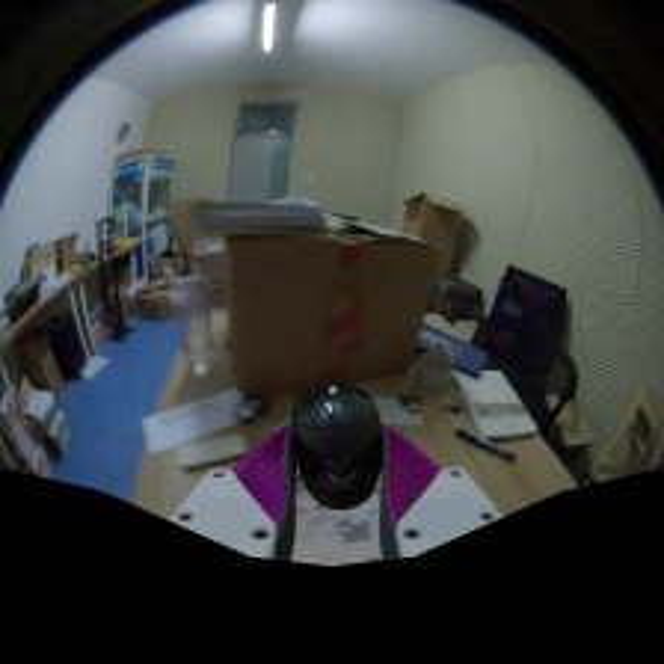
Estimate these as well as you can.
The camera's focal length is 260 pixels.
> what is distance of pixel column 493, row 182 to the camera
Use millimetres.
about 1610 mm
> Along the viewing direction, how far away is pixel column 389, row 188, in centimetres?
about 351.7 cm
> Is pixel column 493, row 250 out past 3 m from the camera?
no
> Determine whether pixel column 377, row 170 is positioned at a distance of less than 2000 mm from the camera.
no
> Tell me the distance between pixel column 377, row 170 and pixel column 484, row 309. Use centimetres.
about 272.7 cm
